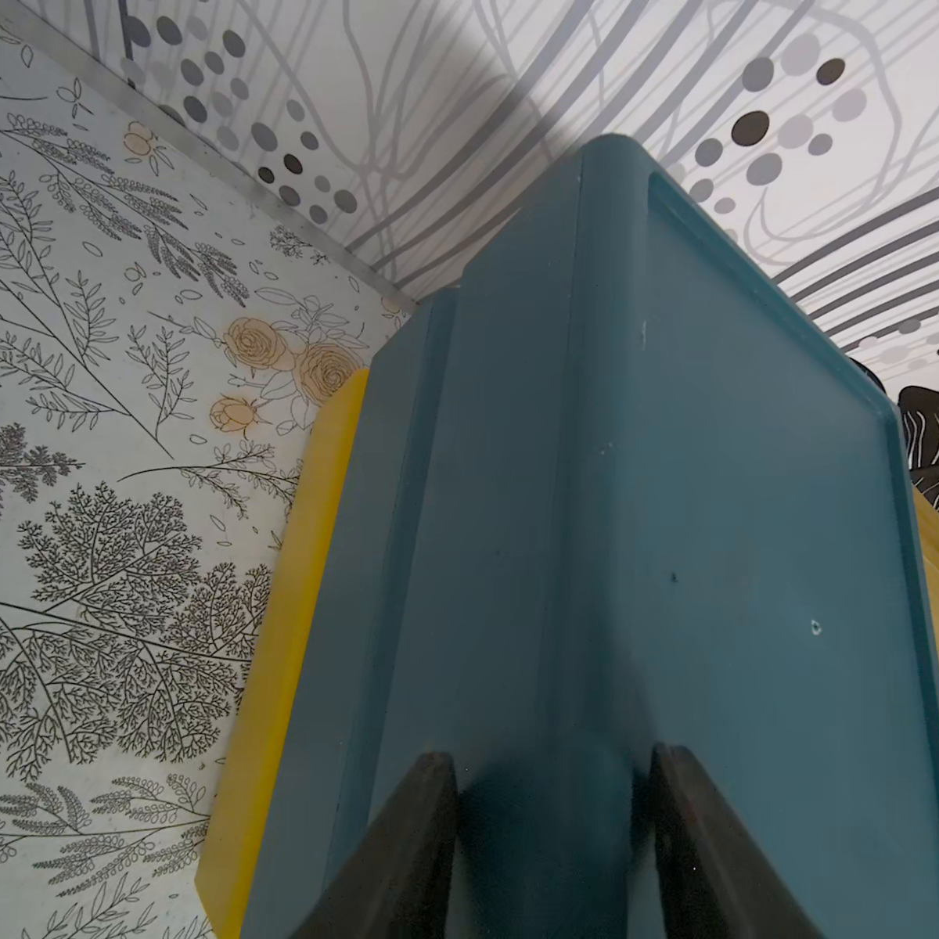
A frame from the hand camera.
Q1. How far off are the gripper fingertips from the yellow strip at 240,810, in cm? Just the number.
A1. 15.9

